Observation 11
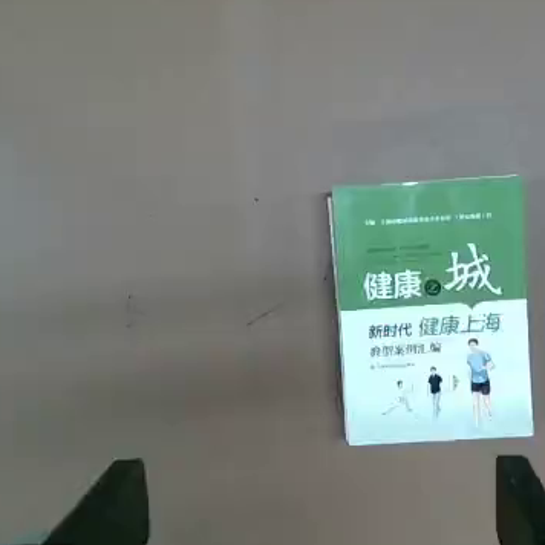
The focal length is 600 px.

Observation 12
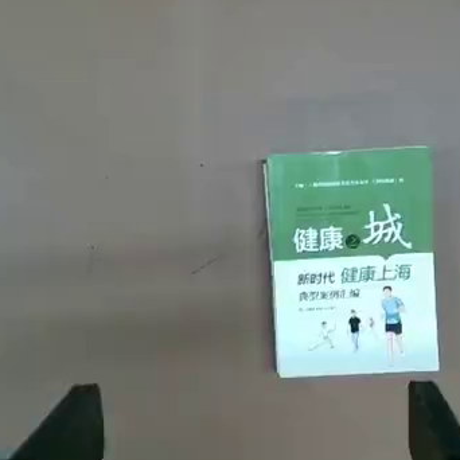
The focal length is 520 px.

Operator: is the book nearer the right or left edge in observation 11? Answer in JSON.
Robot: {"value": "right"}
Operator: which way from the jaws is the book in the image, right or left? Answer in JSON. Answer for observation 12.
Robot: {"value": "right"}
